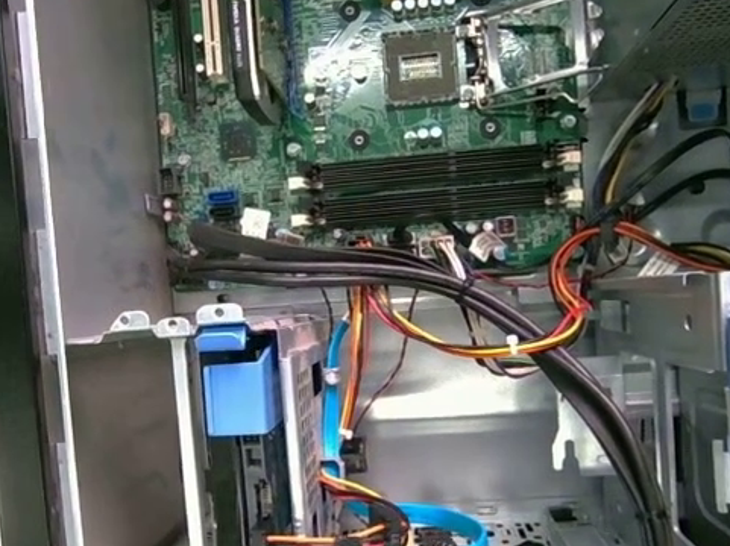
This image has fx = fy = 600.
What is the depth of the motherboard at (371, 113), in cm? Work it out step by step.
True size: about 24.7 cm
Edge pixels: (160, 113), (580, 113)
Size in pixels = 580 - 160 = 420 px
Distance = focal length * true size / size in pixels = 600 * 24.7 / 420 = 35.3 cm
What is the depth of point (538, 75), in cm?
33.2
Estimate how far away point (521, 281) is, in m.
0.347
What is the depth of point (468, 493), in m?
0.372
